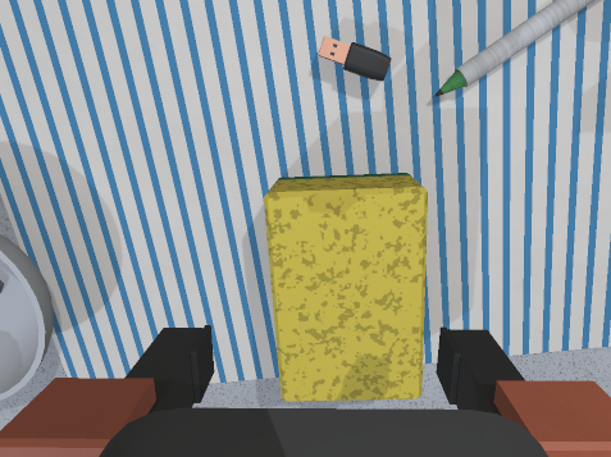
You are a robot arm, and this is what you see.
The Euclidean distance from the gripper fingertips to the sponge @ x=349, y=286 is 0.044 meters.
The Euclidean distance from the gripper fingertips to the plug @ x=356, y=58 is 0.116 meters.
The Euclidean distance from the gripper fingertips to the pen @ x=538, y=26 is 0.155 meters.
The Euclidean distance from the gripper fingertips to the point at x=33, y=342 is 0.177 meters.
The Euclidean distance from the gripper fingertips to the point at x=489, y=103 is 0.133 meters.
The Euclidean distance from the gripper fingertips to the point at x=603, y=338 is 0.177 meters.
